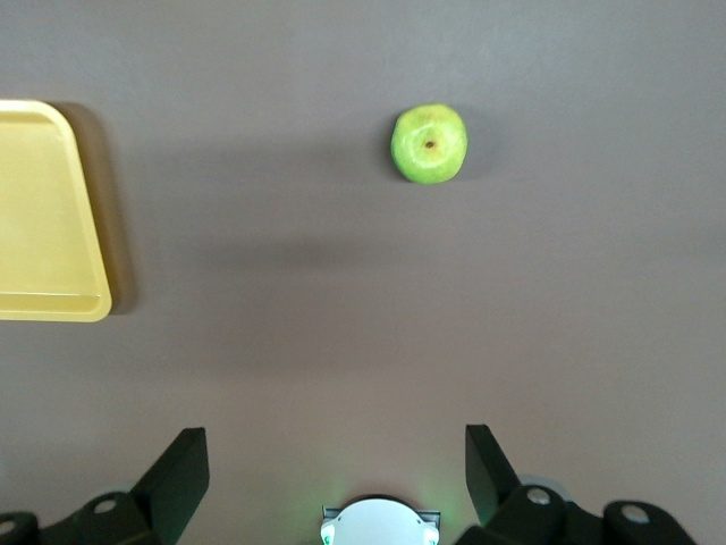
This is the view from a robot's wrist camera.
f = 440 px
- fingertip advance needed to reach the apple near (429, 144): 270 millimetres
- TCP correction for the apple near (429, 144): right: 74 millimetres; up: 152 millimetres
